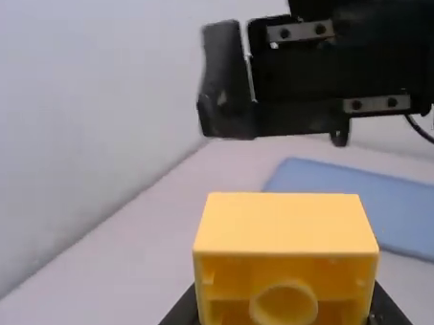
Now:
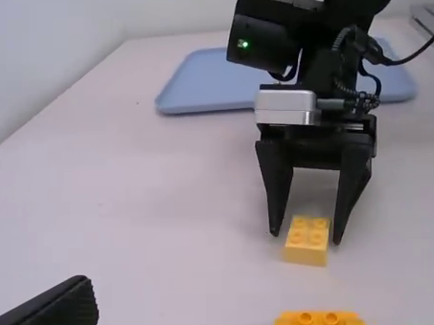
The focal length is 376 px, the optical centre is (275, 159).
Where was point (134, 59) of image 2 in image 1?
[237, 149]
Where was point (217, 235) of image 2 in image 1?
out of view
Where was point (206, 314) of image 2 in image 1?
out of view
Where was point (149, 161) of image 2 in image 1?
hidden
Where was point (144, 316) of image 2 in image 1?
out of view
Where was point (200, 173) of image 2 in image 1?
hidden
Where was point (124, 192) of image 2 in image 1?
hidden
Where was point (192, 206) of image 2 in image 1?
hidden
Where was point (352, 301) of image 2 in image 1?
out of view
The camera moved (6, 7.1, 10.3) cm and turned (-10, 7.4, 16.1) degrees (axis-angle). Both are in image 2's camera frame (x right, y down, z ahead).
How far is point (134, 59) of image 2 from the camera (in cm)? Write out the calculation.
Match in image 1: (237, 149)
Lens distortion: small
Corrected for the turn = (237, 149) rotated by (10, -7.4, -16.1) degrees = (176, 101)
Shift in x = 176 − 134 = 42 px
Pixels from centre = 176 − 275 = -99 px
Depth = (focal length × move right − pixels from centre × move ahead) ÷ shift = (376 × 6 − (-99) × 10.3) ÷ 42 = (2256 − (-1019.7)) ÷ 42 = 3275.7 ÷ 42 = 78.0 cm
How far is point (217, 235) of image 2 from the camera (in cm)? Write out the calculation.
Match in image 1: out of view, so can't triangulate
Estimated depth ≈ 33.1 cm
